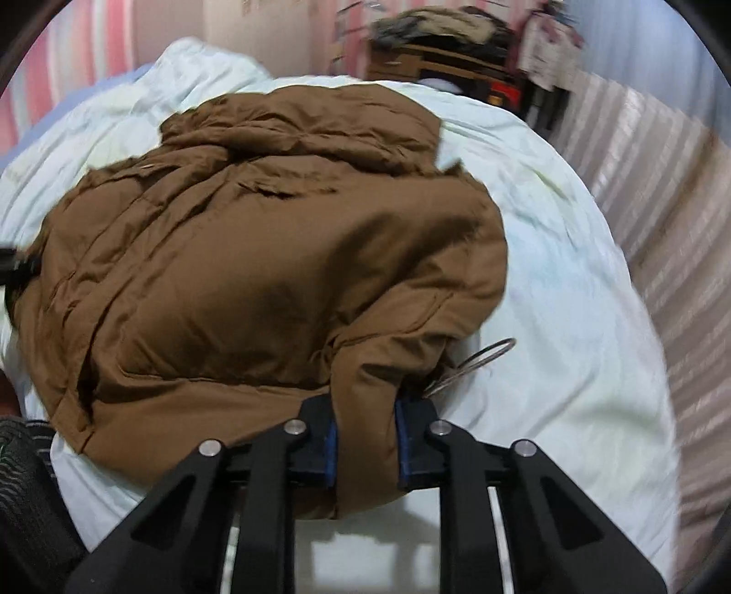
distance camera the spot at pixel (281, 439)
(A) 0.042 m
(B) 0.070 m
B

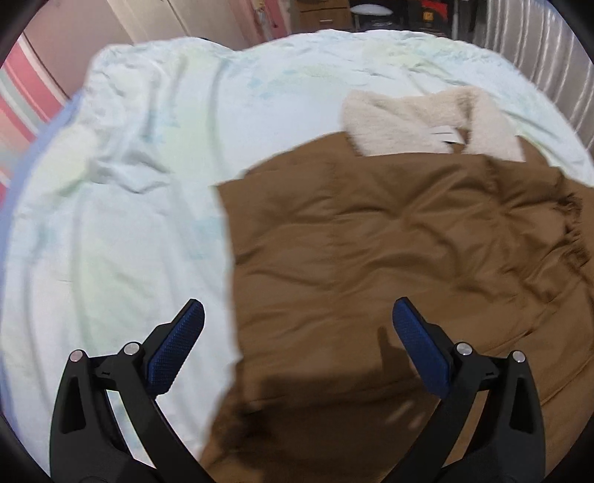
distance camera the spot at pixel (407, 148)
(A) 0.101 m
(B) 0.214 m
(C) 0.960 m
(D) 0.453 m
B

